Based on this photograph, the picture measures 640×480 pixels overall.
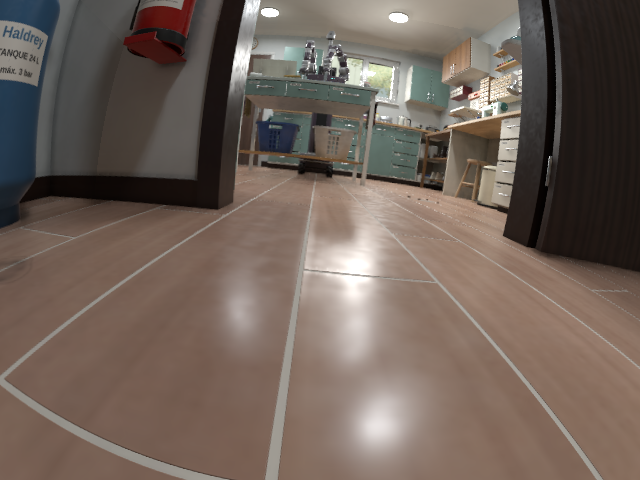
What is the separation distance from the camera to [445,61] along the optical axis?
138.13 inches

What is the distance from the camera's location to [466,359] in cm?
21.6

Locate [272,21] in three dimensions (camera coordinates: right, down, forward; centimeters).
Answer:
(-74.0, -340.5, 356.8)

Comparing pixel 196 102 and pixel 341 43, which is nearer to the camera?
pixel 196 102

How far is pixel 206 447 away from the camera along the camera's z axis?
0.382 ft

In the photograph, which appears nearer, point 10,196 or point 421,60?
point 10,196

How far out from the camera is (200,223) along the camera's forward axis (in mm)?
564

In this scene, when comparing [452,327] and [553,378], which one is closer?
[553,378]

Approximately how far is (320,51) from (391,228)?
434.5 cm

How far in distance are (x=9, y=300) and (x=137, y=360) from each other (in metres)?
0.193

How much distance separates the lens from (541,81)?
0.637 m

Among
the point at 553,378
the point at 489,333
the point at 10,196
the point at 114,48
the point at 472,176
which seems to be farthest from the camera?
the point at 472,176

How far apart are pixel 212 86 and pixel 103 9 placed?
583 millimetres

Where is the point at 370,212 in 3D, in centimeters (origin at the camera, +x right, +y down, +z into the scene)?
(17.2, -9.4, 97.3)

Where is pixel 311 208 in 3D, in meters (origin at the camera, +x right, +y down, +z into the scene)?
(-0.027, -0.099, 0.906)

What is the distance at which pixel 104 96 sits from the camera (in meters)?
0.628

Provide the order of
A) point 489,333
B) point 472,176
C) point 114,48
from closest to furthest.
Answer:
point 489,333
point 114,48
point 472,176

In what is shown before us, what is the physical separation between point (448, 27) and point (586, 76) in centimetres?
359.4

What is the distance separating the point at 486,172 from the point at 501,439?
2650 mm

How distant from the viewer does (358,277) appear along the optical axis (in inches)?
15.10

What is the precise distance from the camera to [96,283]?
0.835 feet

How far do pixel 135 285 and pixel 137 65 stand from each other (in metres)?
0.726

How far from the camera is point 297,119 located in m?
3.978
